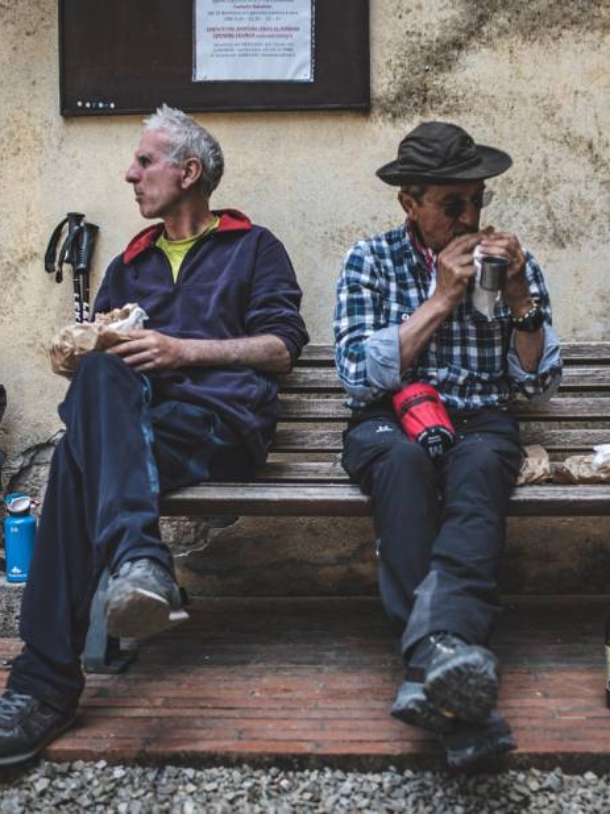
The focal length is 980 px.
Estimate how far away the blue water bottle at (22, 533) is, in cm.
330.3
